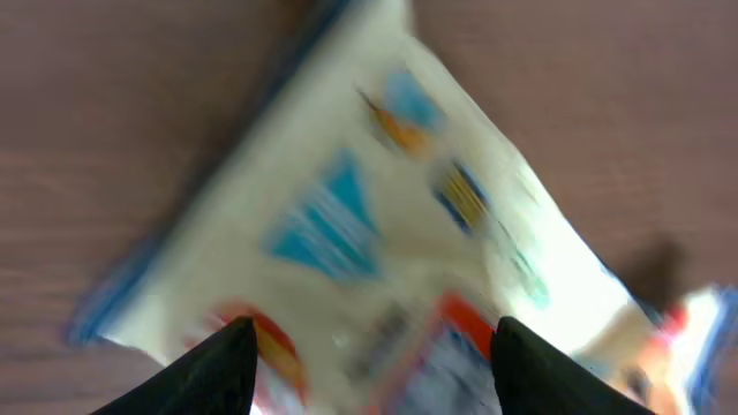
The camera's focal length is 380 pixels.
The scene depth at point (389, 349) is 130mm.
The camera sees point (198, 268) at a depth of 124mm.
Straight-line distance, the packet at pixel (347, 208) to point (198, 268): 53mm.
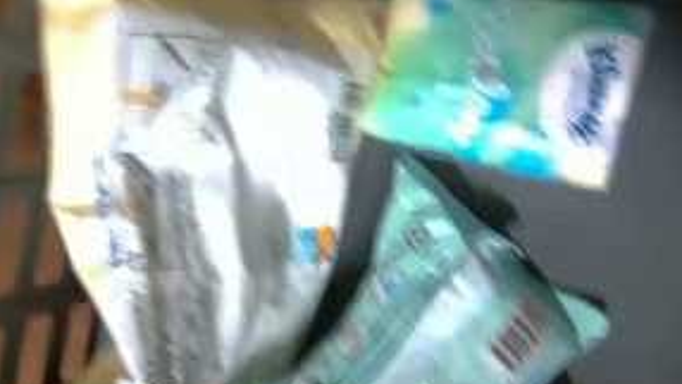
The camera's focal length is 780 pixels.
The scene depth at the teal pouch at pixel (418, 363) is 237mm.
The camera sees the pale crinkled bag at pixel (175, 177) at a depth of 179mm.
Straight-line distance, the teal pouch at pixel (418, 363) to the small green pack at pixel (509, 79): 88mm.
